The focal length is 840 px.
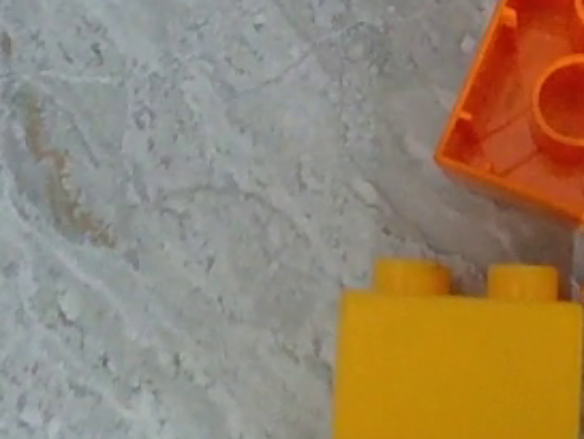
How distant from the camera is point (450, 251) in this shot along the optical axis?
0.454 feet

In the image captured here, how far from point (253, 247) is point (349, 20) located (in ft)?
0.142

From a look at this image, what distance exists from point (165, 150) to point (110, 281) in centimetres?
2.6

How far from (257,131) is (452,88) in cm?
3.5

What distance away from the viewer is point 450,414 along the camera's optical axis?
10.5 cm

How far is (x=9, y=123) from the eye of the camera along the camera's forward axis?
0.164 metres

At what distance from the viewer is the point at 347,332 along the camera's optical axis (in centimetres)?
11.0

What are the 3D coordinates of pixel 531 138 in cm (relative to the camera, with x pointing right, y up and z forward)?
(3.5, 1.2, 11.9)

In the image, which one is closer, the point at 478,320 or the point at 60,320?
the point at 478,320

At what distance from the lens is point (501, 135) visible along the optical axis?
12.0 centimetres

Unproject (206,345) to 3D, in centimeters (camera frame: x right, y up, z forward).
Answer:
(-1.5, -2.2, 14.9)

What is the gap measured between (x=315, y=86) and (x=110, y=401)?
0.067 meters

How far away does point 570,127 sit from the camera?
11.8 centimetres

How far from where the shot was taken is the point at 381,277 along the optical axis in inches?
4.46

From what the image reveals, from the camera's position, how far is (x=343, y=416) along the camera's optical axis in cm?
10.9

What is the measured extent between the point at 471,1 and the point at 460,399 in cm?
7.1

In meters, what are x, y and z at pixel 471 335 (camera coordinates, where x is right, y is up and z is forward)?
(0.023, -0.015, 0.106)

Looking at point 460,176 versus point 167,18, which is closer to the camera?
point 460,176

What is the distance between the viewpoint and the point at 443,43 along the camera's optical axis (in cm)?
14.2

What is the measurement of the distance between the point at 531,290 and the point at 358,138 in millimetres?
49

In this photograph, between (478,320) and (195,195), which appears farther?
(195,195)
